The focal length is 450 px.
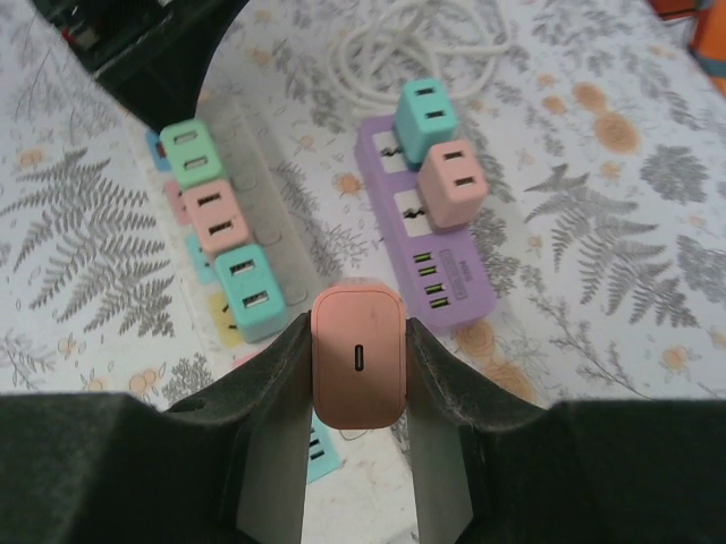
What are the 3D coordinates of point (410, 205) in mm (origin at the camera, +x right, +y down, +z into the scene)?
(30, -43, 298)

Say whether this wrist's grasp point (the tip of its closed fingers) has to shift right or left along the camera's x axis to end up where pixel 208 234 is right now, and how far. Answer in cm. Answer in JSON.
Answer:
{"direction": "left", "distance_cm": 7.9}

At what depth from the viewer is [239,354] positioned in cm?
25.2

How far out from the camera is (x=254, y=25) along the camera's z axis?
0.380 m

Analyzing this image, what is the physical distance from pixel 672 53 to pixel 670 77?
0.105ft

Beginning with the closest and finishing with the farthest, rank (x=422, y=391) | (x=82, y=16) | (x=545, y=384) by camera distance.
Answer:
(x=422, y=391), (x=82, y=16), (x=545, y=384)

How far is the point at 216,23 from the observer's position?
0.234 m

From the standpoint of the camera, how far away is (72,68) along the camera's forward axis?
0.344 meters

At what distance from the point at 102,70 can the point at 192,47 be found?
4.9cm

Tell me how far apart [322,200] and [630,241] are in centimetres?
24.0

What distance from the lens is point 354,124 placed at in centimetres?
35.5

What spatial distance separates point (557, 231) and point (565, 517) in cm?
33.2

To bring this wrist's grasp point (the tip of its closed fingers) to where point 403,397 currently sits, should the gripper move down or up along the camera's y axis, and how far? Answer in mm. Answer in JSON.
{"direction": "down", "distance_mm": 18}

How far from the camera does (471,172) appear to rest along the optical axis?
25.8 centimetres

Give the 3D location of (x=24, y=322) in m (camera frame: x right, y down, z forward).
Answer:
(-0.211, 0.032, 0.274)

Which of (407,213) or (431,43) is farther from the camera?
(431,43)

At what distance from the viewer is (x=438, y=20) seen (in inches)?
15.99

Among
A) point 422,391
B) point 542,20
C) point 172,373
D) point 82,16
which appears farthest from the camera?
point 542,20

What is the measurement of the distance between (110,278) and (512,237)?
0.924 ft

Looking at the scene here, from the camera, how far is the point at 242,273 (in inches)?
8.70

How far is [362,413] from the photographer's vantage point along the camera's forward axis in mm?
130

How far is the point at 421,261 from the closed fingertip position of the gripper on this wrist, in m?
0.146

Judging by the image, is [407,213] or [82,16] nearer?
[82,16]

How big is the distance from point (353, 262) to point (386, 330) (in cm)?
18.6

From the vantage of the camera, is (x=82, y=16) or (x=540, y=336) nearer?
(x=82, y=16)

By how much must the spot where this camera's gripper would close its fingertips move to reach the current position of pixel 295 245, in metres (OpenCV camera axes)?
(-0.042, -0.035, 0.130)

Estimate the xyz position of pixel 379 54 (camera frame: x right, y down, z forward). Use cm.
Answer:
(1.2, -18.3, 37.7)
